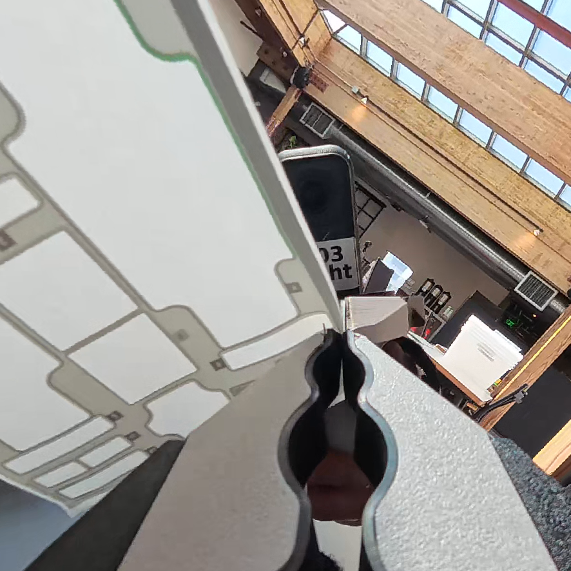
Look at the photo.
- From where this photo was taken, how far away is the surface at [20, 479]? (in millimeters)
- 148 mm
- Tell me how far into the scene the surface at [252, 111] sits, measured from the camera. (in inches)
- 4.2 in
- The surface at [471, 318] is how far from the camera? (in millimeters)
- 4265 mm
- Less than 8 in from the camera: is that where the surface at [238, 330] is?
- Yes
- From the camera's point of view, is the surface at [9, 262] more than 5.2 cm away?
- Yes
